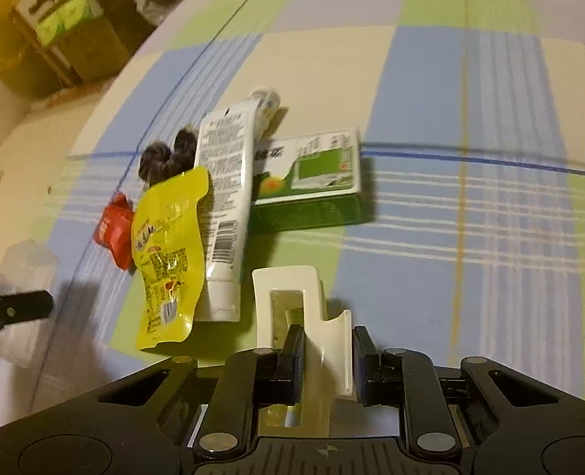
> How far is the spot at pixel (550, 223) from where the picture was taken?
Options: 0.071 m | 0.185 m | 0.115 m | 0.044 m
0.185 m
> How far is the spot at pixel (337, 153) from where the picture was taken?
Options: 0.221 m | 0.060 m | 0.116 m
0.221 m
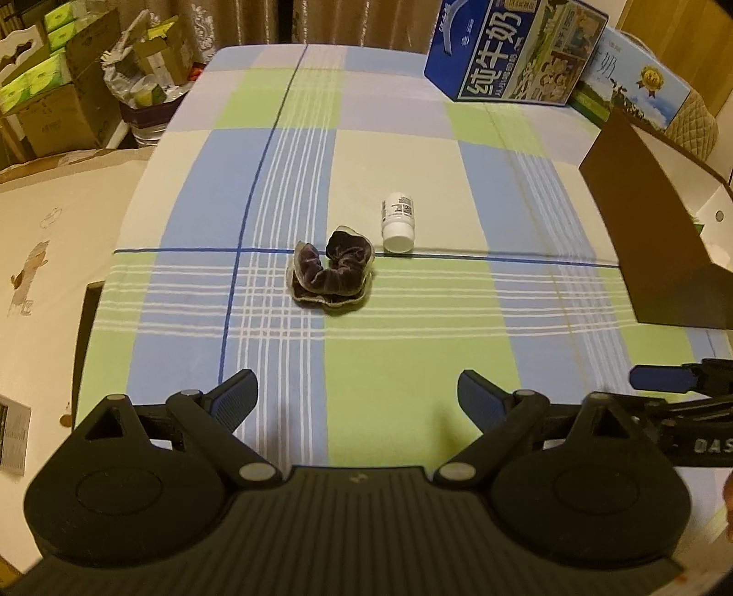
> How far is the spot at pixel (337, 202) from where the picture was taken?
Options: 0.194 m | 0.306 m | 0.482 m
0.306 m
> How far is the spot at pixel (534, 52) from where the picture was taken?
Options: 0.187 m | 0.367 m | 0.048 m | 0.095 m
0.367 m
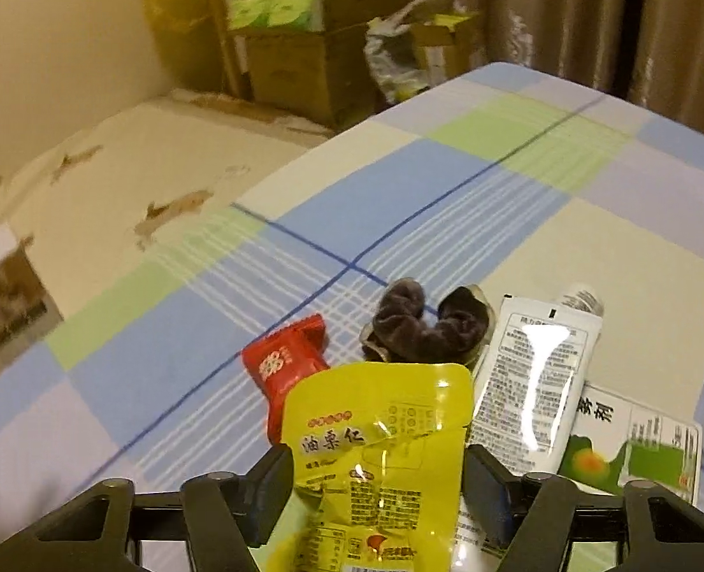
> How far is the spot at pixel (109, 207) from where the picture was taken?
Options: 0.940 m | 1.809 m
0.940 m
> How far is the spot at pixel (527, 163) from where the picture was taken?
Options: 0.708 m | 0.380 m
0.380 m
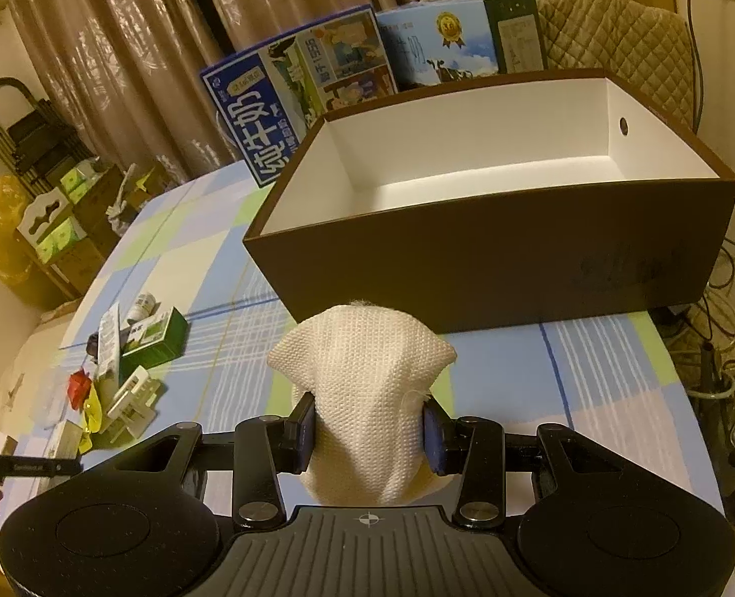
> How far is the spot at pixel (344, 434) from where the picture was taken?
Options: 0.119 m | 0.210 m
0.119 m
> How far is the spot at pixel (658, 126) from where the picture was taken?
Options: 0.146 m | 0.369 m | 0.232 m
0.232 m
